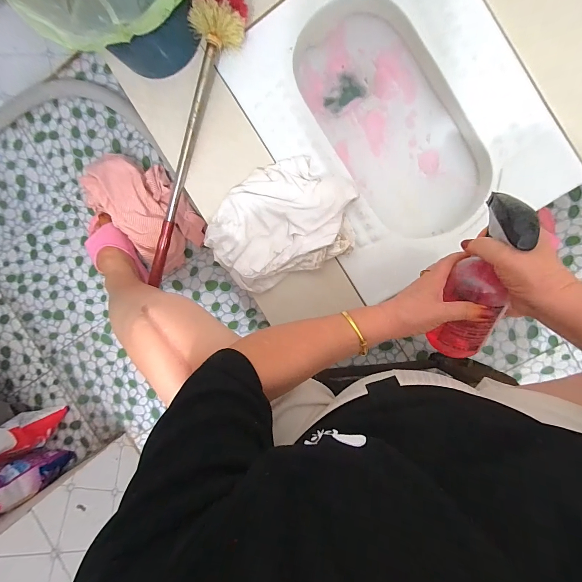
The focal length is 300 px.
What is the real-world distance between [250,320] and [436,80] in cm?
62.2

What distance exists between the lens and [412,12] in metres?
0.520

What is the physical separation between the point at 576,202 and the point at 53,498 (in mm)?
1214

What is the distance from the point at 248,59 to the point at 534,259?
1.929 ft

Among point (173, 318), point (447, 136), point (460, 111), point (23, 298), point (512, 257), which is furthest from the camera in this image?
point (23, 298)

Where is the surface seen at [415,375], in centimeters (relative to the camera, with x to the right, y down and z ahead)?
(15.5, 10.5, 37.6)

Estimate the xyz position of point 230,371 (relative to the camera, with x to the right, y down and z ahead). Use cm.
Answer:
(-6.1, 8.2, 30.6)

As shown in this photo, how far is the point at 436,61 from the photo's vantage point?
0.533 meters

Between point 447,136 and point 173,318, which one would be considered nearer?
point 173,318

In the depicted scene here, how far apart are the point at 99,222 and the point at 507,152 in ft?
2.894

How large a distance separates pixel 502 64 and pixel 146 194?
2.423 ft

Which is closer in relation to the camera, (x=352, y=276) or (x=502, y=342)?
(x=352, y=276)

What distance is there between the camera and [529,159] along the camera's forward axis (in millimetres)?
537

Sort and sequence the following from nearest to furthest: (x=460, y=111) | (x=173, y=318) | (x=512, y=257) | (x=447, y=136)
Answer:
1. (x=512, y=257)
2. (x=173, y=318)
3. (x=460, y=111)
4. (x=447, y=136)

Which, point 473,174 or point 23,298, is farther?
point 23,298

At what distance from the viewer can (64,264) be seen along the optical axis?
0.785 meters

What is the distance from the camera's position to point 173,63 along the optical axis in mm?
582

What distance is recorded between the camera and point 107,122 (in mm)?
731

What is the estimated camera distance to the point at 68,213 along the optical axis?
0.771 metres

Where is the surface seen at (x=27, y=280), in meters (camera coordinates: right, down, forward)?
(-0.689, -0.027, 0.791)

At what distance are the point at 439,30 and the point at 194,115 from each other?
0.453m

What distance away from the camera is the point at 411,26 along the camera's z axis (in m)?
0.526

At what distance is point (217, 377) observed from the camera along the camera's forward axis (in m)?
0.297
